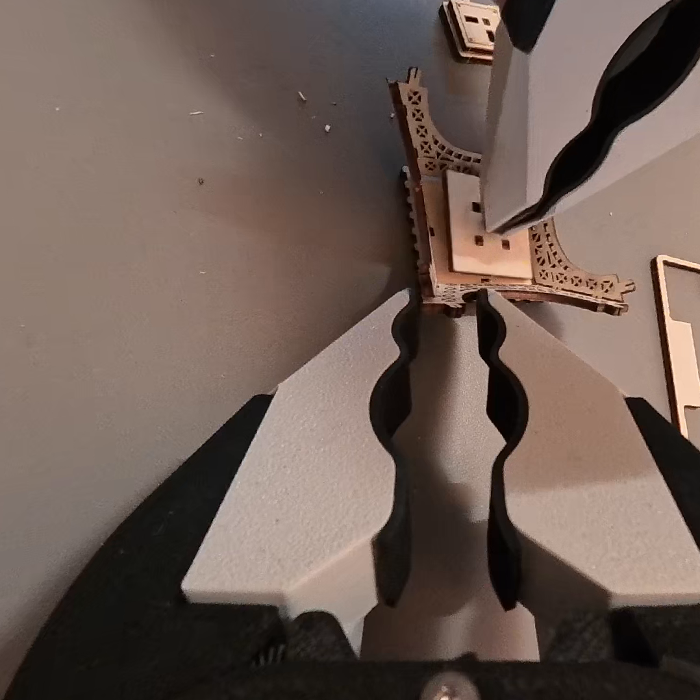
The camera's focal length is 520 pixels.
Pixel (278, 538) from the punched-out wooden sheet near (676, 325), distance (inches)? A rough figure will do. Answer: ~7 inches
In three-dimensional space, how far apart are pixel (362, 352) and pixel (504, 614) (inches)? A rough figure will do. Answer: ~3 inches
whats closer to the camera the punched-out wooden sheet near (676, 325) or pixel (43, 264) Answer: pixel (43, 264)
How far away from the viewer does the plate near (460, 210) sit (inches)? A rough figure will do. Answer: ~6 inches
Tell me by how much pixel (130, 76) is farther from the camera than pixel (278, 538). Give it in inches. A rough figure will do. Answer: ~3 inches
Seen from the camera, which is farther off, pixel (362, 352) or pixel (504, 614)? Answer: pixel (504, 614)
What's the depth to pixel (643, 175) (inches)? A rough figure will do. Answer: ~8 inches
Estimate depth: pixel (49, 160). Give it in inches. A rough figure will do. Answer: ~6 inches
